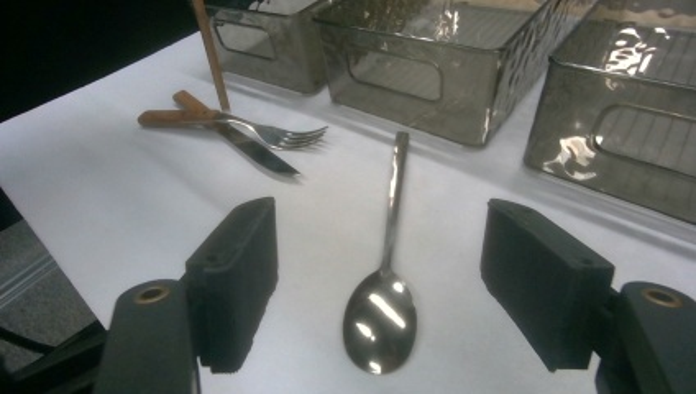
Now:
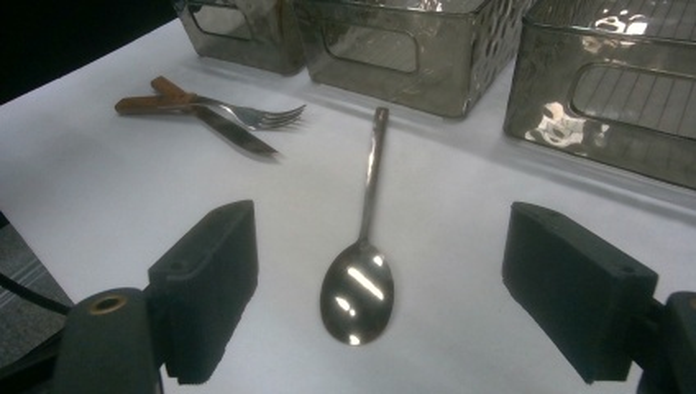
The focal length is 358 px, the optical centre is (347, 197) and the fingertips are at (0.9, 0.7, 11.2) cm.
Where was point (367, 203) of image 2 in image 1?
[388, 229]
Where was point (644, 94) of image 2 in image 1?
[666, 135]
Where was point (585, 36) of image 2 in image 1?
[610, 78]
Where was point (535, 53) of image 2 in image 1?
[560, 90]
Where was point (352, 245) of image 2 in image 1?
[373, 273]
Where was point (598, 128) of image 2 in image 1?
[618, 164]
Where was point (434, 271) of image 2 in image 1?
[454, 301]
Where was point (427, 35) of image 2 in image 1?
[452, 66]
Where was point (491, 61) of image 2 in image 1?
[512, 92]
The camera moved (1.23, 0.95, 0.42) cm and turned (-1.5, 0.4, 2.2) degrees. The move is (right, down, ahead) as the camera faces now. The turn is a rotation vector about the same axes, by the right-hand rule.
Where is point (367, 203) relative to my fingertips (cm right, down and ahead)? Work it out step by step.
In image 1: (388, 229)
Lens distortion: small
Without the rotation = (388, 229) rotated by (1.5, -0.4, -2.2) degrees = (386, 218)
Disparity in x = 386 − 367 = 19 px
Pixels from centre = 386 − 347 = 39 px
Depth = (focal length × move right − pixels from centre × move ahead) ÷ disparity = (358 × 1.23 − 39 × 0.42) ÷ 19 = (440.34 − 16.38) ÷ 19 = 423.96 ÷ 19 = 22.3 cm
Right of the camera = (x − centre x) × depth ÷ focal length = (367 − 347) × 22.3 ÷ 358 = 1.2 cm
Down from the camera = (y − centre y) × depth ÷ focal length = (203 − 197) × 22.3 ÷ 358 = 0.4 cm
Offset = (right, down, depth) − fingertips = (1.2, 0.4, 22.3) − (0.9, 0.7, 11.2) = (0.3, -0.3, 11.1) cm
Between the fingers? no
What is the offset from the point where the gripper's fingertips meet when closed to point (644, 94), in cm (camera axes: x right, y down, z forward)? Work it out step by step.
In image 1: (666, 135)
Lens distortion: small, but the point shifts too little to triangulate reliably
Estimated depth ≈ 17.2 cm
Right of the camera = (x − centre x) × depth ÷ focal length = (644 − 347) × 17.2 ÷ 358 = 14.3 cm
Down from the camera = (y − centre y) × depth ÷ focal length = (94 − 197) × 17.2 ÷ 358 = -4.9 cm
Offset = (right, down, depth) − fingertips = (14.3, -4.9, 17.2) − (0.9, 0.7, 11.2) = (13.4, -5.6, 6.0) cm
Between the fingers? no
